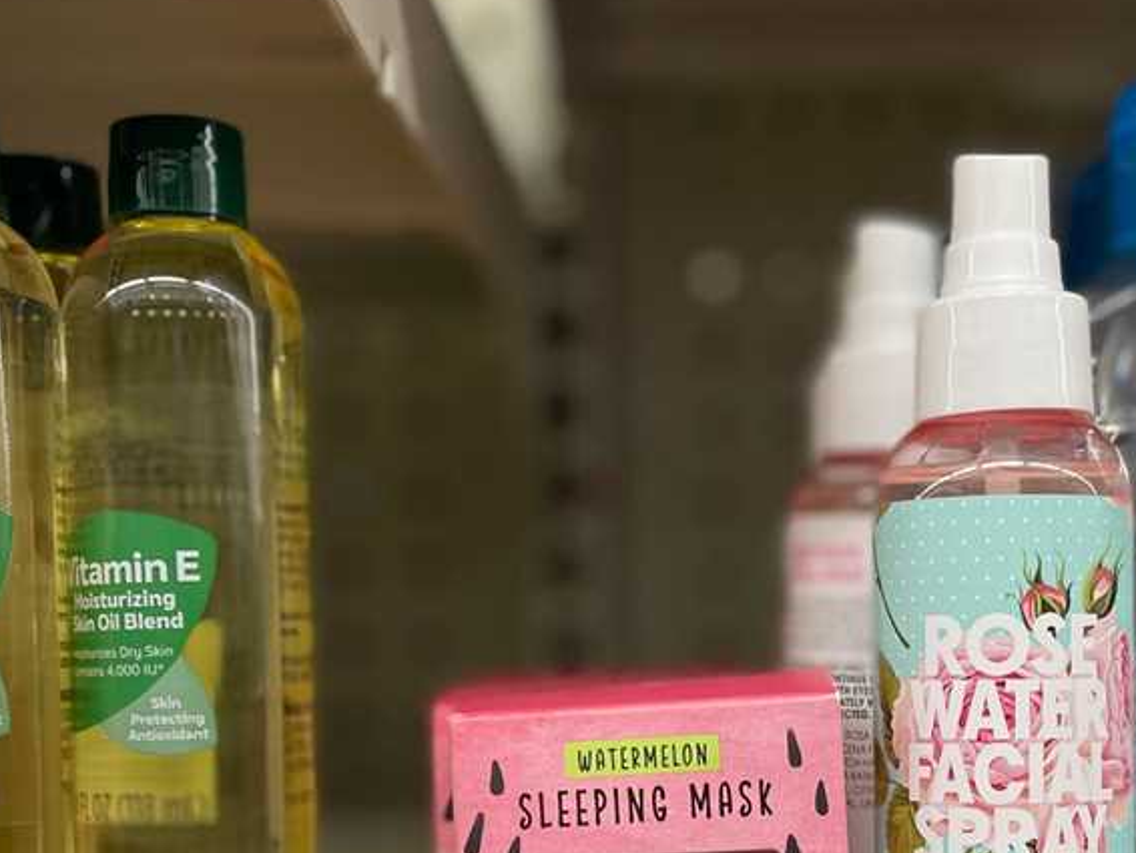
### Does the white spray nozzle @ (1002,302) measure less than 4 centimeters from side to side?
Yes.

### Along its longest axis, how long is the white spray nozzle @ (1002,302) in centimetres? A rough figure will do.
4 centimeters.

